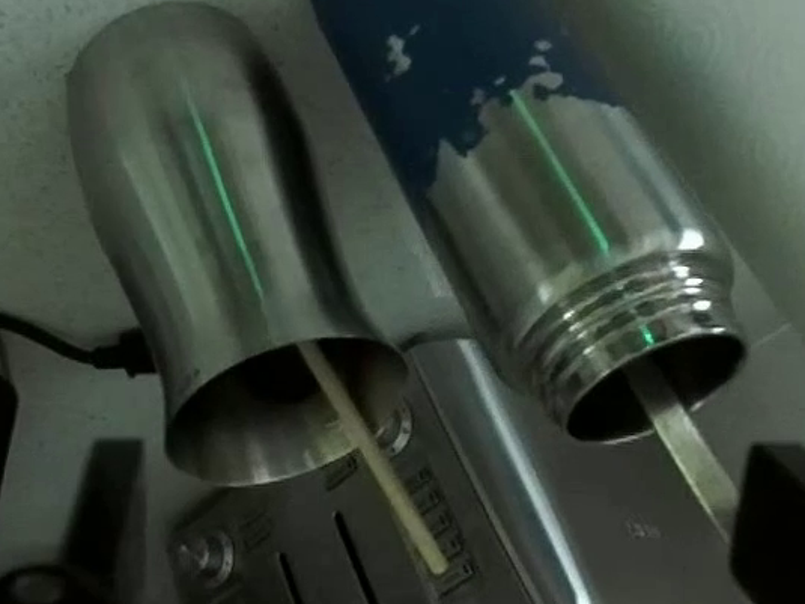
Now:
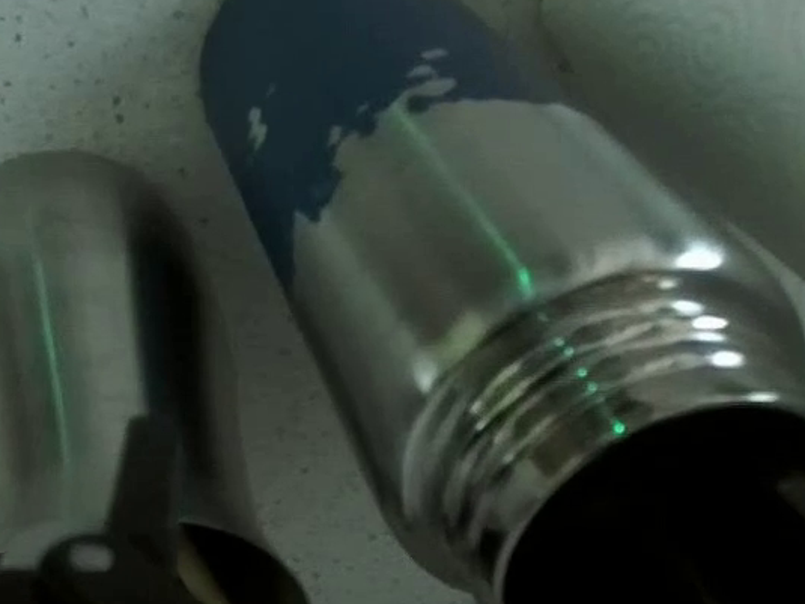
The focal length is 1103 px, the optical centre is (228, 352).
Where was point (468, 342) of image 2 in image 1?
[573, 282]
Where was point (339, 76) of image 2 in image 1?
[475, 45]
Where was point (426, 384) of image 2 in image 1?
[544, 298]
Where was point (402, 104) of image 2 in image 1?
[529, 89]
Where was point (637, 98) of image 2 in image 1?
[619, 46]
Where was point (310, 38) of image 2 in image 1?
out of view
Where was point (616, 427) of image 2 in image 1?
[649, 341]
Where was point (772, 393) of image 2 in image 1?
[723, 327]
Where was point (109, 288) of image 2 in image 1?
[264, 147]
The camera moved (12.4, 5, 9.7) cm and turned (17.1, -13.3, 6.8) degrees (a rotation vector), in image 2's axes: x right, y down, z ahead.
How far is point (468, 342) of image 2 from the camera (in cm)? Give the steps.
Match in image 1: (573, 282)
Lens distortion: small
With the camera's turn undone = (573, 282) rotated by (-17.1, 13.3, -6.8) degrees = (903, 564)
Disparity in x = 903 − 468 = 435 px
Pixels from centre = 903 − 228 = 675 px
Depth = (focal length × move right − pixels from centre × move ahead) ÷ disparity = (1103 × 12.4 − 675 × 9.7) ÷ 435 = (13677.2 − 6547.5) ÷ 435 = 7129.7 ÷ 435 = 16.4 cm
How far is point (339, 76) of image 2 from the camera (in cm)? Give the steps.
Match in image 1: (475, 45)
Lens distortion: small
With the camera's turn undone = (475, 45) rotated by (-17.1, 13.3, -6.8) degrees = (727, 329)
Disparity in x = 727 − 339 = 388 px
Pixels from centre = 727 − 228 = 499 px
Depth = (focal length × move right − pixels from centre × move ahead) ÷ disparity = (1103 × 12.4 − 499 × 9.7) ÷ 388 = (13677.2 − 4840.3) ÷ 388 = 8836.9 ÷ 388 = 22.8 cm
